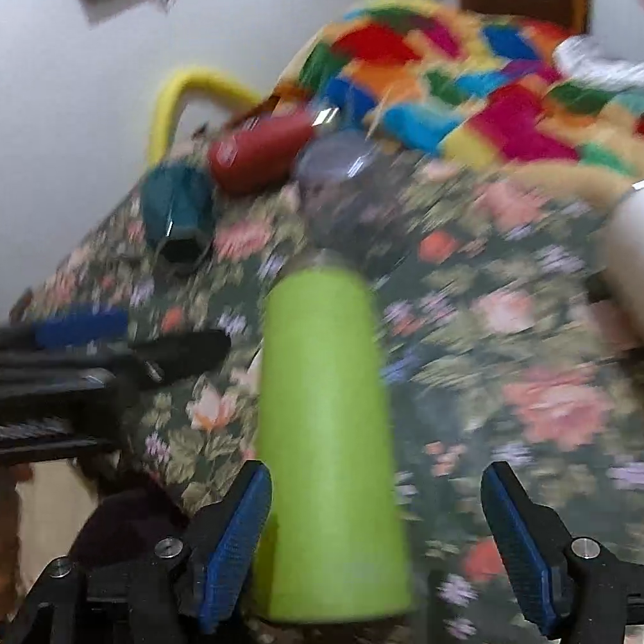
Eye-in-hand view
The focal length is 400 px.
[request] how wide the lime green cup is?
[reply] 5.8 cm.
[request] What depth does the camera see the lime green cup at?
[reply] 13.1 cm.
